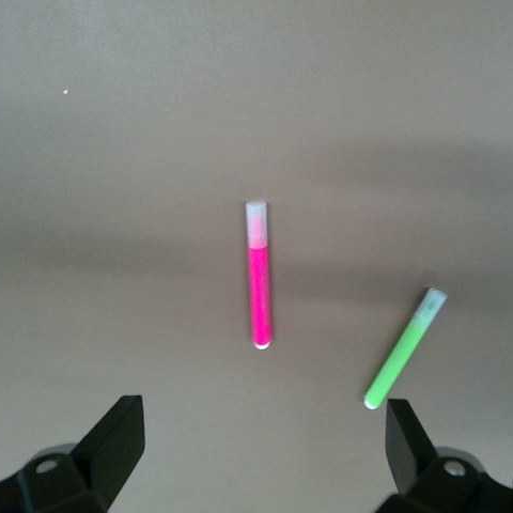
From the fingertips, the distance to the magenta-pink pen at (257,208) comes to 19 cm.
Measured at the fingertips, my distance to the green pen at (435,298) is 23 cm.
